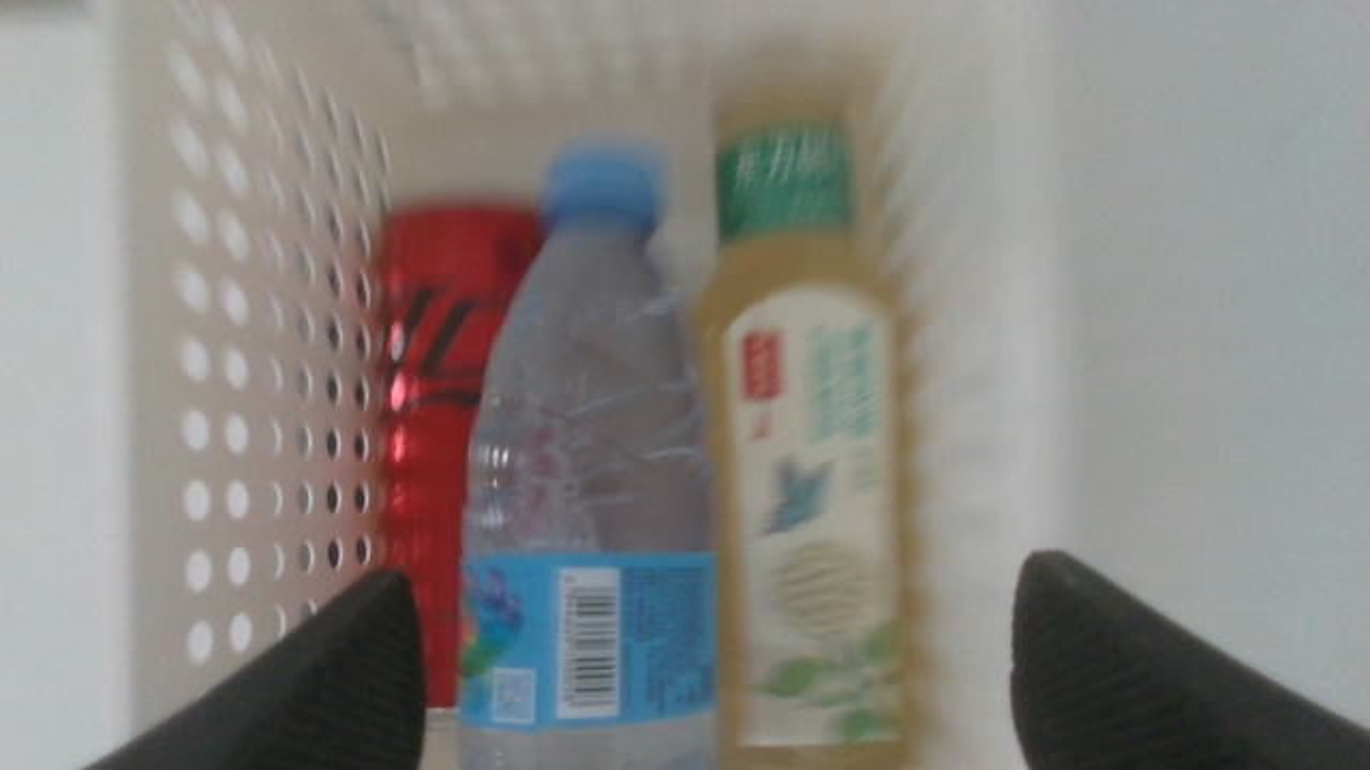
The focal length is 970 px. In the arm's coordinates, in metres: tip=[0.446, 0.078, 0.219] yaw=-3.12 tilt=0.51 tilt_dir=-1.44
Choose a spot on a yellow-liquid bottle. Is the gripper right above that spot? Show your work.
Yellow-liquid bottle: at (810, 493)
Going straight down, the gripper lands at: (742, 564)
Offset right in the image ≈ 0.017 m
Offset up in the image ≈ 0.017 m
Image right, in the arm's axes = (cos(yaw), sin(yaw)) = (cos(-3.12), sin(-3.12)) = (-1.000, -0.022)
Image up, in the arm's axes = (-sin(yaw), cos(yaw)) = (0.022, -1.000)
Move = offset right · image right + offset up · image up = 0.017 · (-1.000, -0.022) + 0.017 · (0.022, -1.000) = (-0.017, -0.017) m
Target = tip + move = (0.446, 0.078) + (-0.017, -0.017) = (0.429, 0.061) m
Distance to move = √((-0.017)² + (-0.017)²) = 0.024 m
Lined up (within 0.02 m)? 0.024 ≥ 0.02, so no
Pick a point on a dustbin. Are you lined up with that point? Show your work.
Dustbin: at (255, 386)
Going straight down, the gripper lands at: (742, 564)
Offset right in the image ≈ -0.123 m
Offset up in the image ≈ 0.051 m
Image right, in the arm's axes = (cos(yaw), sin(yaw)) = (cos(-3.12), sin(-3.12)) = (-1.000, -0.022)
Image up, in the arm's axes = (-sin(yaw), cos(yaw)) = (0.022, -1.000)
Move = offset right · image right + offset up · image up = -0.123 · (-1.000, -0.022) + 0.051 · (0.022, -1.000) = (0.124, -0.048) m
Target = tip + move = (0.446, 0.078) + (0.124, -0.048) = (0.570, 0.030) m
Distance to move = √(0.124² + (-0.048)²) = 0.133 m
Lined up (within 0.02 m)? 0.133 ≥ 0.02, so no
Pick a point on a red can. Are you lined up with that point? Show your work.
Red can: at (439, 471)
Going straight down, the gripper lands at: (742, 564)
Offset right in the image ≈ -0.089 m
Offset up in the image ≈ 0.028 m
Image right, in the arm's axes = (cos(yaw), sin(yaw)) = (cos(-3.12), sin(-3.12)) = (-1.000, -0.022)
Image up, in the arm's axes = (-sin(yaw), cos(yaw)) = (0.022, -1.000)
Move = offset right · image right + offset up · image up = -0.089 · (-1.000, -0.022) + 0.028 · (0.022, -1.000) = (0.090, -0.026) m
Target = tip + move = (0.446, 0.078) + (0.090, -0.026) = (0.536, 0.052) m
Distance to move = √(0.090² + (-0.026)²) = 0.094 m
Lined up (within 0.02 m)? 0.094 ≥ 0.02, so no
